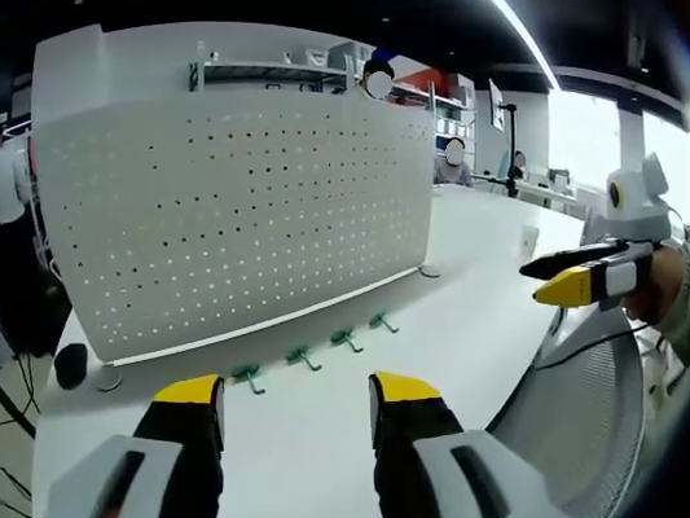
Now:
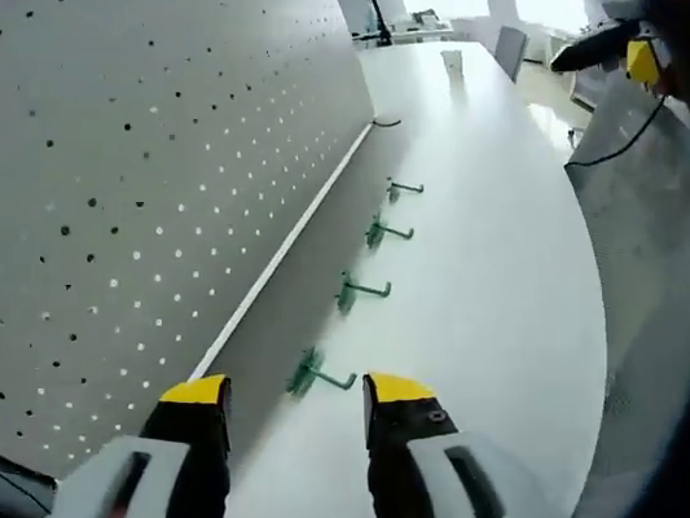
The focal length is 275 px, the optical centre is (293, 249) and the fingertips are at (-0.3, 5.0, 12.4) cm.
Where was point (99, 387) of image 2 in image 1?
[131, 314]
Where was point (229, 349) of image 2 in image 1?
[211, 347]
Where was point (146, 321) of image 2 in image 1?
[176, 305]
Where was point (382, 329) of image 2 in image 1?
[298, 383]
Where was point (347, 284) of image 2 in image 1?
[299, 352]
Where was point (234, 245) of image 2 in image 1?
[245, 301]
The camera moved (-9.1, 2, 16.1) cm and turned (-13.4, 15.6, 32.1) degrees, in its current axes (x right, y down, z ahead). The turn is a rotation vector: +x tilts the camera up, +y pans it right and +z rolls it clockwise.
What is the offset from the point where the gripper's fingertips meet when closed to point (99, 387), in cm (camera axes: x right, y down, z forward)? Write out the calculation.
In image 1: (131, 314)
Lens distortion: too large to triangulate
Depth ≈ 14.9 cm
Right of the camera ≈ -14.7 cm
Down from the camera ≈ 10.5 cm
From the fingertips = (right, down, depth) - fingertips = (-14.7, 10.5, 14.9) - (-0.3, 5.0, 12.4) = (-14.4, 5.5, 2.5) cm
Between the fingers? no
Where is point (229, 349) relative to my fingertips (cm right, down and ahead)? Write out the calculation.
In image 1: (211, 347)
Lens distortion: too large to triangulate
Depth ≈ 24.6 cm
Right of the camera ≈ -6.1 cm
Down from the camera ≈ 9.5 cm
From the fingertips = (right, down, depth) - fingertips = (-6.1, 9.5, 24.6) - (-0.3, 5.0, 12.4) = (-5.8, 4.5, 12.2) cm
Between the fingers? no
